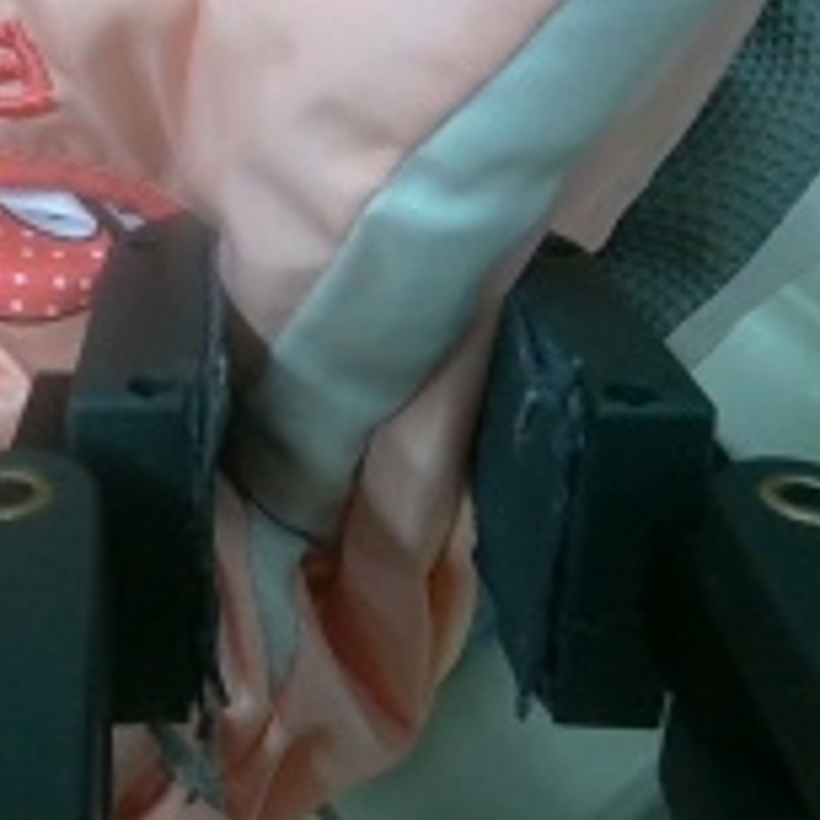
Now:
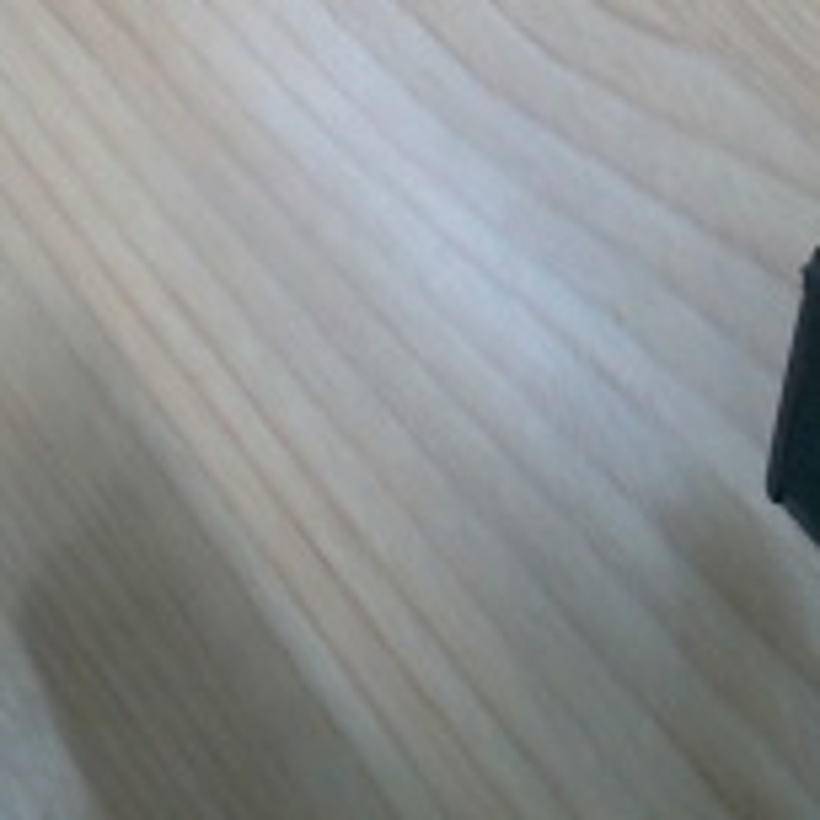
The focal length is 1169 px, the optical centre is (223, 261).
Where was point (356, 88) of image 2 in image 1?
out of view
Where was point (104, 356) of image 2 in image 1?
out of view
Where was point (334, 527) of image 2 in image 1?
out of view
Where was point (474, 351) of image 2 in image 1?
out of view
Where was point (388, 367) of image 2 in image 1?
out of view
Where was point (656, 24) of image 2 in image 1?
out of view
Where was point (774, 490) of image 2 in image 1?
on the gripper
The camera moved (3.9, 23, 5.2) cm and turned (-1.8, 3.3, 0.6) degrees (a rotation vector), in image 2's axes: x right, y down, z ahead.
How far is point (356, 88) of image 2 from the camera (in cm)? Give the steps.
Match in image 1: out of view, so can't triangulate
Depth ≈ 14.2 cm
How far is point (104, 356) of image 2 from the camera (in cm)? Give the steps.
Match in image 1: out of view, so can't triangulate
Depth ≈ 12.9 cm
